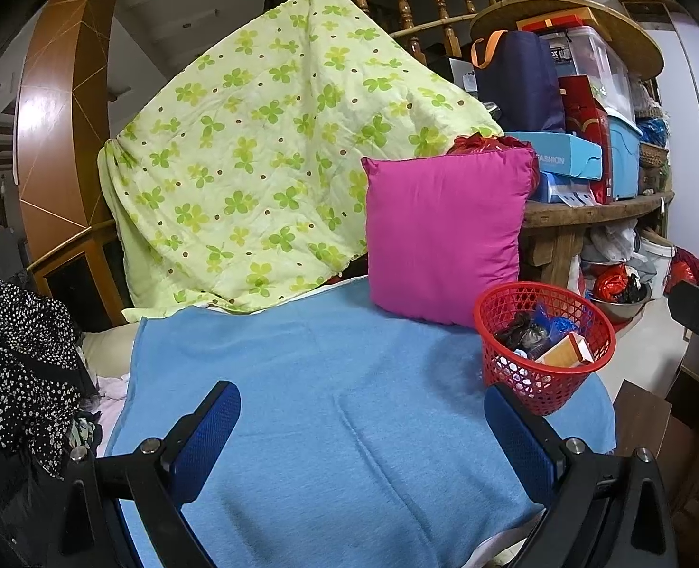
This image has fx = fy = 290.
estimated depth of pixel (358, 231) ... 103.1 cm
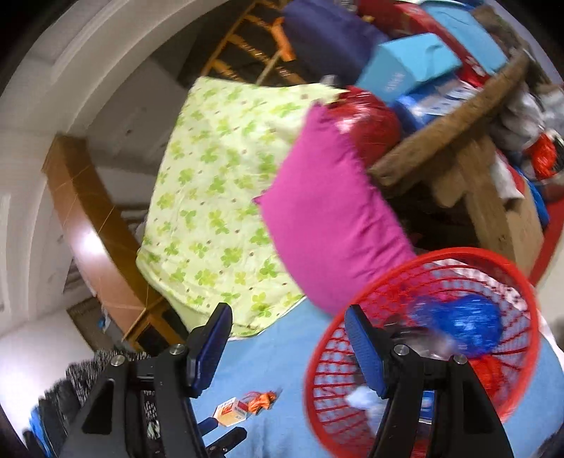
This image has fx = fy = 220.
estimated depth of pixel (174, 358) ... 7.0 cm
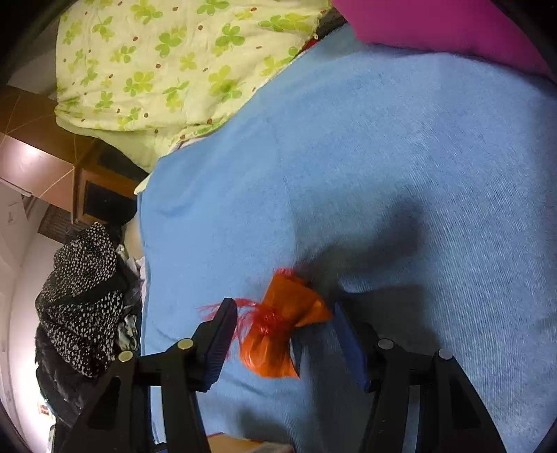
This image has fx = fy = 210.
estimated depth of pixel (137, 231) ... 68.0 cm
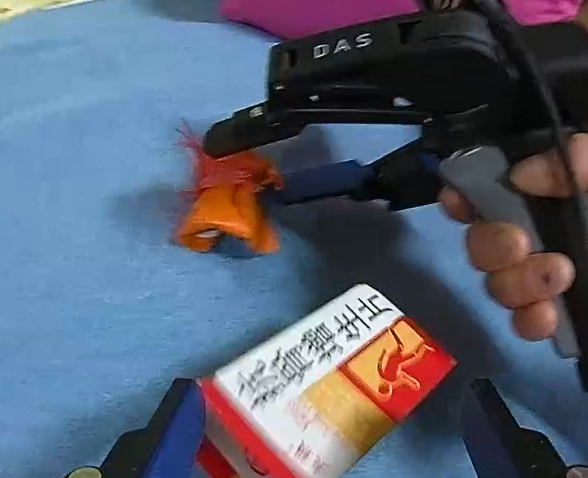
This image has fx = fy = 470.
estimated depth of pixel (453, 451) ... 17.9 cm
